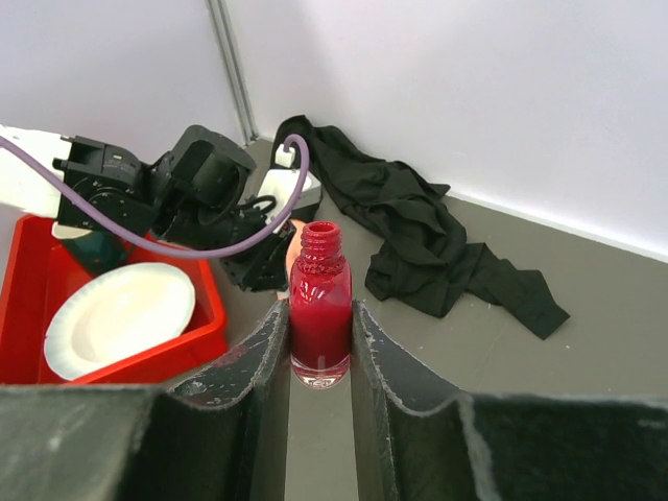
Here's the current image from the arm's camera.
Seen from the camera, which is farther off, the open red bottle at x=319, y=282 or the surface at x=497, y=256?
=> The surface at x=497, y=256
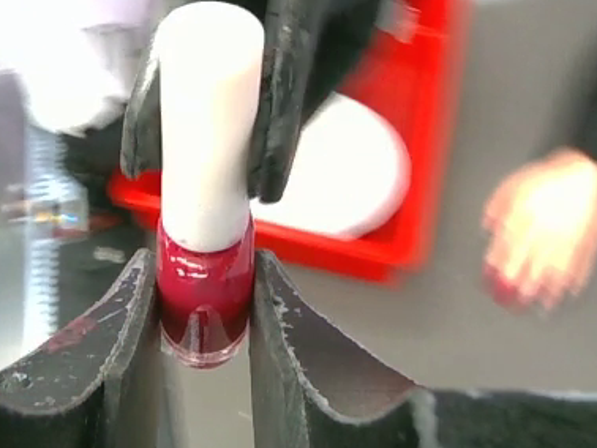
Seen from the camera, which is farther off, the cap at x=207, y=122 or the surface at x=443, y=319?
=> The surface at x=443, y=319
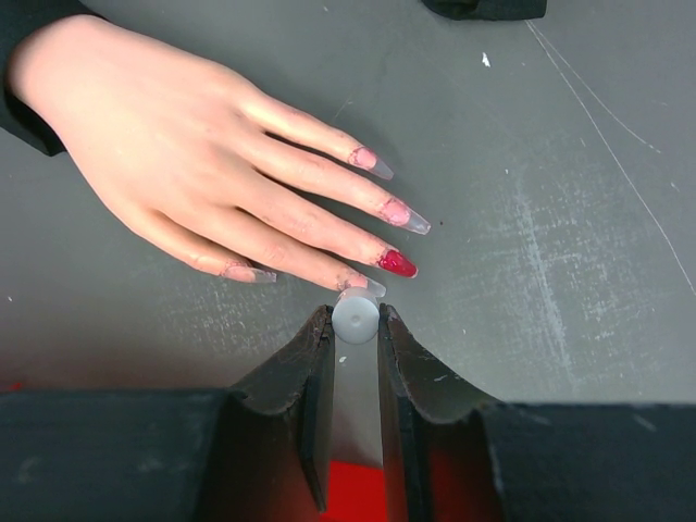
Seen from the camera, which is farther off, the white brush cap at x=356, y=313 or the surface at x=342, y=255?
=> The surface at x=342, y=255
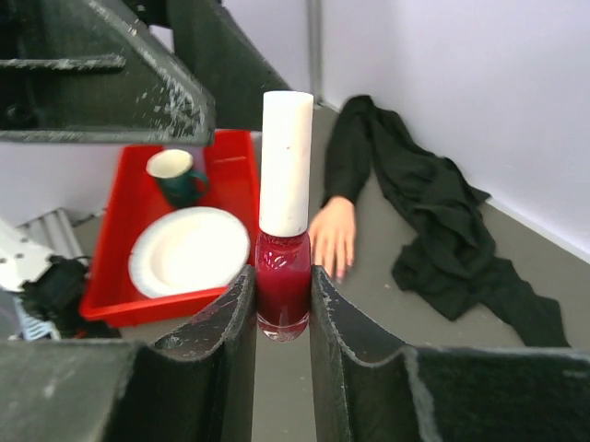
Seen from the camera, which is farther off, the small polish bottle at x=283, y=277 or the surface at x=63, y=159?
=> The surface at x=63, y=159
